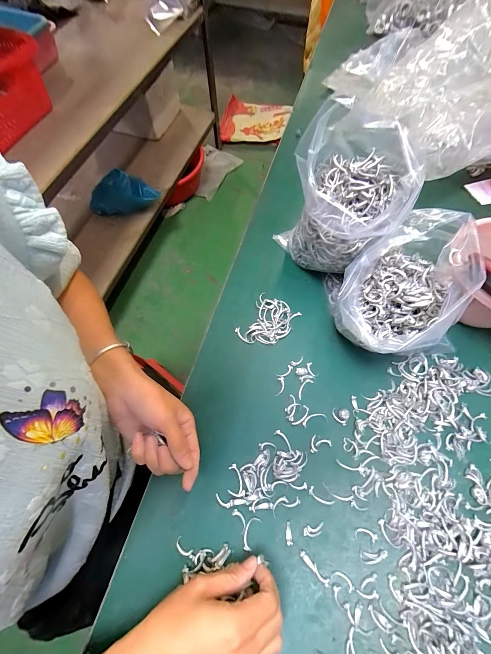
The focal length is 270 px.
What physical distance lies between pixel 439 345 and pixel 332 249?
0.20 metres

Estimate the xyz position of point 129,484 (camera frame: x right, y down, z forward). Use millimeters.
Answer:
(-165, 224, 390)

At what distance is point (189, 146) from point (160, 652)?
64.42 inches

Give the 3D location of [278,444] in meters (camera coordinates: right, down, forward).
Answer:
(0.039, 0.140, 0.327)

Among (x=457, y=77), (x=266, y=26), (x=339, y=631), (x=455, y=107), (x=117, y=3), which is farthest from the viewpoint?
(x=266, y=26)

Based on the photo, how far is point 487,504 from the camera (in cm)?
30.3

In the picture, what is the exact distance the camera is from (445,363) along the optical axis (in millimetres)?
369

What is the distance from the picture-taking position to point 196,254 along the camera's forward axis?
130.1cm

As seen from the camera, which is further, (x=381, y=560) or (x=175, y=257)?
(x=175, y=257)

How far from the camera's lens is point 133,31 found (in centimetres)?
103.6

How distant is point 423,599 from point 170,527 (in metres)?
0.26

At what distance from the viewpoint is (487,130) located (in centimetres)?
41.5

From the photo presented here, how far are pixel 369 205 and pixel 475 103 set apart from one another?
10.81 inches

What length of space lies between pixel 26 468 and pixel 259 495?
0.22 meters

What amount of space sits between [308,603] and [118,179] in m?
1.22

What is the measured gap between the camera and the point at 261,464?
31.7cm

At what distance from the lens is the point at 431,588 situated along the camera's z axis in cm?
27.4

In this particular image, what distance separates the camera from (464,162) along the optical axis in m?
0.43

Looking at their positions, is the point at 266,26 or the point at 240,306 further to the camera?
the point at 266,26

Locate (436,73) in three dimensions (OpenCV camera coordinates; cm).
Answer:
(33.4, -44.4, 48.1)

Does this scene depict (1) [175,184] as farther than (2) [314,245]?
Yes

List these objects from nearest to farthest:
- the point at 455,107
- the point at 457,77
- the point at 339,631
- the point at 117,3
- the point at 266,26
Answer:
the point at 339,631, the point at 455,107, the point at 457,77, the point at 117,3, the point at 266,26

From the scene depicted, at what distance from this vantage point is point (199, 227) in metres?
1.37
